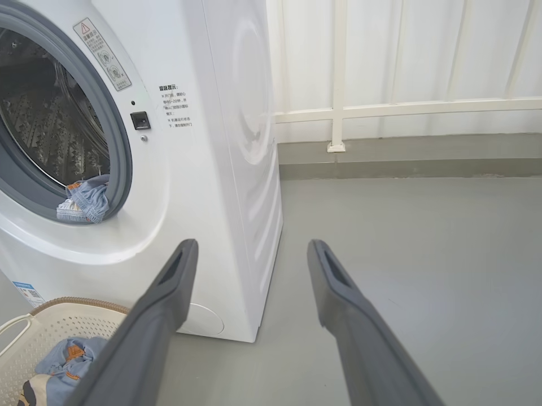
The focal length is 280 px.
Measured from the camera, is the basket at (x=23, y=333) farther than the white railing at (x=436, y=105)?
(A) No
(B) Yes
(A) No
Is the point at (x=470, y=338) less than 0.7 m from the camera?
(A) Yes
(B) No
(A) Yes
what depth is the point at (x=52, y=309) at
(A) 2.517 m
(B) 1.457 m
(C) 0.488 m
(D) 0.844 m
(C) 0.488 m
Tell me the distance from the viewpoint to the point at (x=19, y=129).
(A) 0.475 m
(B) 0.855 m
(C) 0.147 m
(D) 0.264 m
(A) 0.475 m
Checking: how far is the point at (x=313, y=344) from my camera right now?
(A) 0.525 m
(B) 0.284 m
(A) 0.525 m
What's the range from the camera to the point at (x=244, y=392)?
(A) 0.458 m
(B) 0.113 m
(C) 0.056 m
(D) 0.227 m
(A) 0.458 m
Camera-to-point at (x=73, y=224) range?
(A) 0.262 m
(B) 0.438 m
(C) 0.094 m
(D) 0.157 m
(B) 0.438 m
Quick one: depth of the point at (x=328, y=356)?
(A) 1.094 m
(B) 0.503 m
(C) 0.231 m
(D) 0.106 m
(B) 0.503 m
